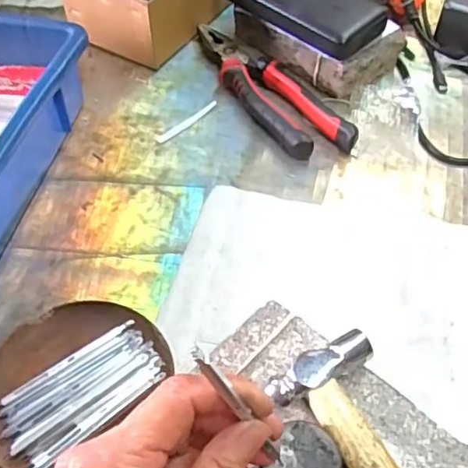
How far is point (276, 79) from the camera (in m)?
0.526
